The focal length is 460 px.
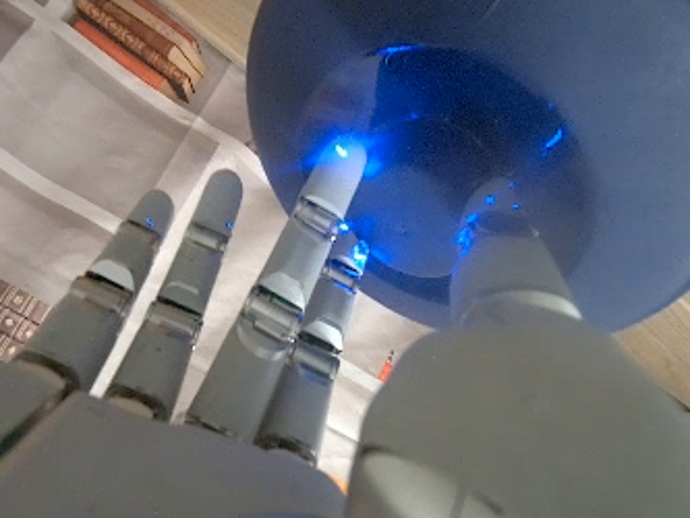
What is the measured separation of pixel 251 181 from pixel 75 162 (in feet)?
0.64

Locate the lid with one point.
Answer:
(506, 110)

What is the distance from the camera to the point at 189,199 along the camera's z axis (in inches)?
19.80

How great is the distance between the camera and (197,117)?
53.4 centimetres

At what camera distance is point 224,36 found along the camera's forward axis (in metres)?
0.54

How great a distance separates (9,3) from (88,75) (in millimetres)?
103

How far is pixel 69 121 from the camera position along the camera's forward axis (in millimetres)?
464

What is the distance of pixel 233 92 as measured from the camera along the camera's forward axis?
0.56 meters

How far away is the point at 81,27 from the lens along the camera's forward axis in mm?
494

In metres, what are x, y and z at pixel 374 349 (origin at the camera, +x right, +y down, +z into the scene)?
(0.032, 0.105, 0.580)

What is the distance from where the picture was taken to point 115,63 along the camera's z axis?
0.50 m

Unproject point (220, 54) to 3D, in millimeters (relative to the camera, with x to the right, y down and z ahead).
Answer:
(-153, -225, 567)

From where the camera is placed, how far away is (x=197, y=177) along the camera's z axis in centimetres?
51.5

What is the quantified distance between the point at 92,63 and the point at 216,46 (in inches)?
5.57
